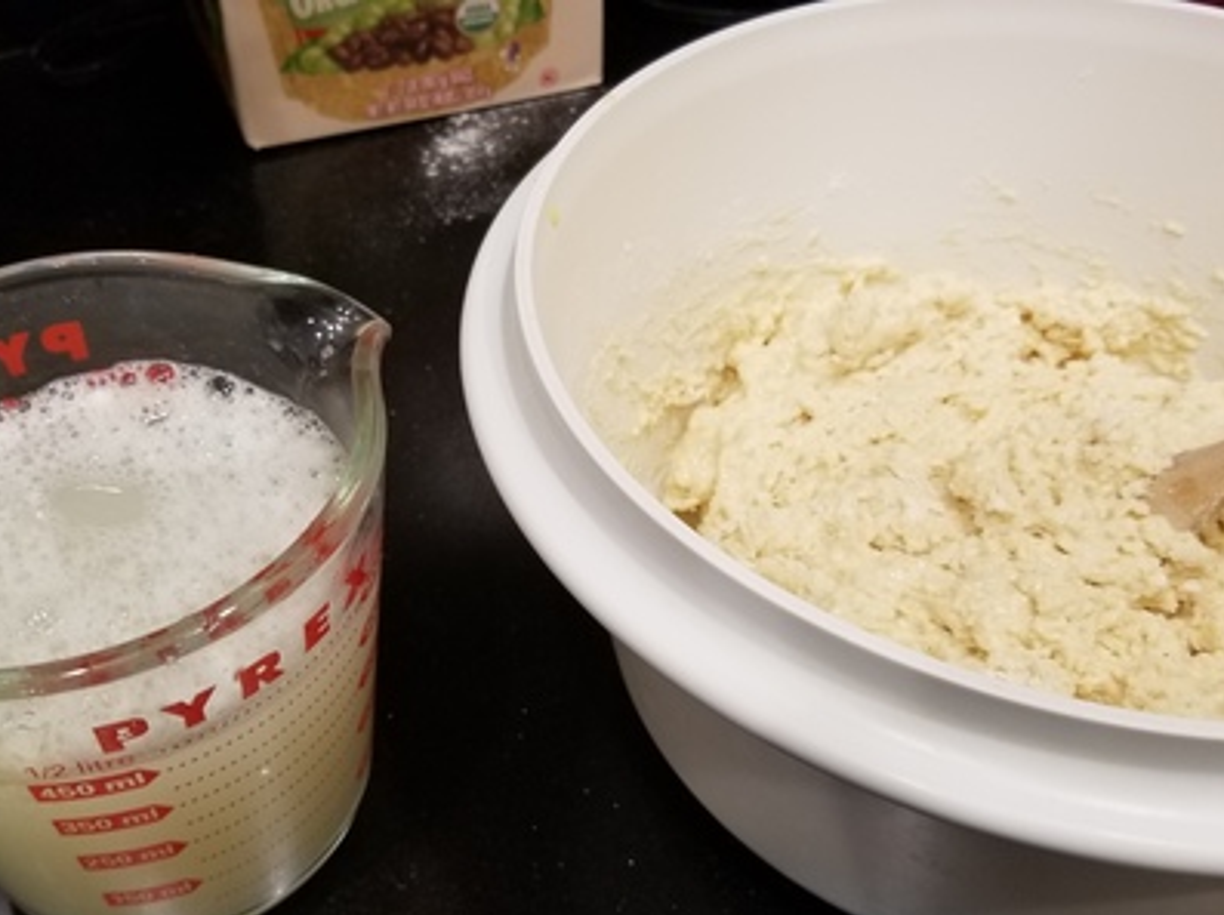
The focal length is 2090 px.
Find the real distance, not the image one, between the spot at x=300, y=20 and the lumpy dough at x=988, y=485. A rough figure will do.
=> approximately 27 cm
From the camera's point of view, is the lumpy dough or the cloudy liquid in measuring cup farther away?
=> the lumpy dough
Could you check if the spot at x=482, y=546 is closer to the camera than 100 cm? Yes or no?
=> yes
